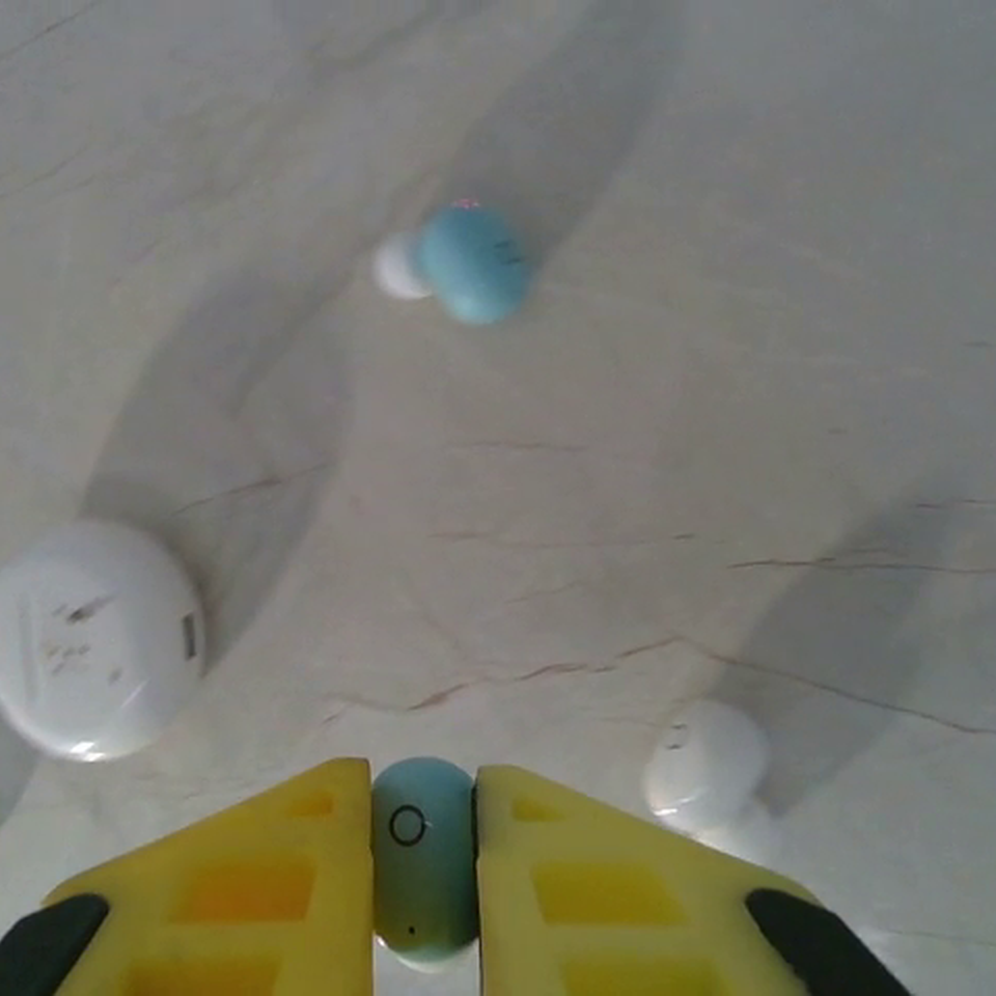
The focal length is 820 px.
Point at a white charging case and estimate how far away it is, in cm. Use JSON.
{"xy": [92, 627], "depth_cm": 15.7}
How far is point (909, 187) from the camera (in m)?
0.124
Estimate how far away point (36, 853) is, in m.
0.192
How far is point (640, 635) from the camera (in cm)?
14.1
